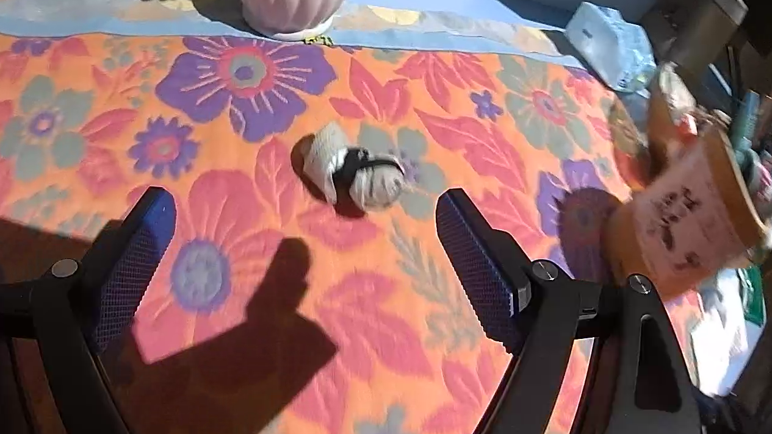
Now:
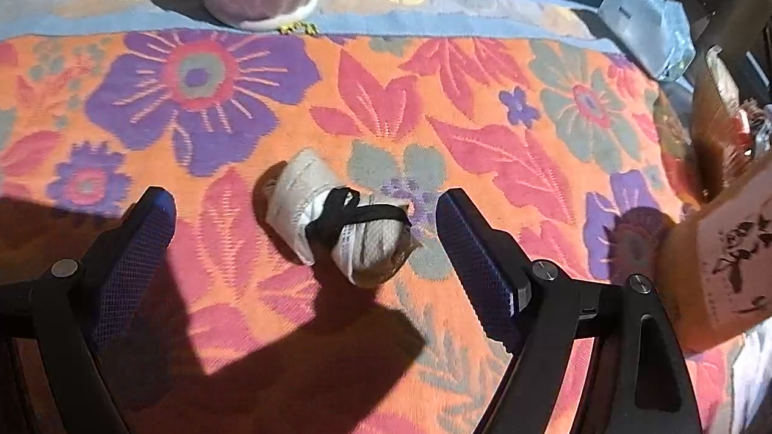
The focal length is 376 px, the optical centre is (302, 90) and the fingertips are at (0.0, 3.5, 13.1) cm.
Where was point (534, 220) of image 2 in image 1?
[494, 186]
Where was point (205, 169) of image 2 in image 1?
[256, 137]
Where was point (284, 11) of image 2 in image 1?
[309, 26]
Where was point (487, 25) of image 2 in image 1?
[465, 42]
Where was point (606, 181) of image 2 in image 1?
[558, 164]
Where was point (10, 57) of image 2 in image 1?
[81, 50]
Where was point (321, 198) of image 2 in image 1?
[342, 153]
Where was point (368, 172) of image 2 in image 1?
[372, 143]
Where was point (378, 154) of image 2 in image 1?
[379, 132]
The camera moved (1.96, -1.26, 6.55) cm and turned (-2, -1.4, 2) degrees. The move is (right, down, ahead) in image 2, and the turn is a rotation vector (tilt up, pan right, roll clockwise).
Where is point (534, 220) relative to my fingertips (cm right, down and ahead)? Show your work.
Same point in image 1: (494, 186)
Lens distortion: too large to triangulate
Depth by eye ~ 14.8 cm
Right of the camera ~ 11.1 cm
Down from the camera ~ 6.3 cm
From the fingertips = (right, down, depth) - fingertips = (11.1, 6.3, 14.8) - (0.0, 3.5, 13.1) = (11.1, 2.8, 1.7) cm
Would closing now pinch that exact spot? no
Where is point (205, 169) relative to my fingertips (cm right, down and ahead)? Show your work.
Same point in image 1: (256, 137)
Lens distortion: small
Without the rotation = (256, 137) rotated by (2, 1.4, -2) degrees = (267, 125)
Shift in x = 267 - 205 = 62 px
Pixels from centre = 267 - 302 = -35 px
Depth = (focal length * move right - pixels from centre * move ahead) / shift = (376 * 1.96 - (-35) * 6.55) / 62 = (736.96 - (-229.25)) / 62 = 966.21 / 62 = 15.6 cm
Right of the camera ~ -4.2 cm
Down from the camera ~ 3.4 cm
From the fingertips = (right, down, depth) - fingertips = (-4.2, 3.4, 15.6) - (0.0, 3.5, 13.1) = (-4.2, -0.1, 2.5) cm
Would closing now pinch that exact spot? no
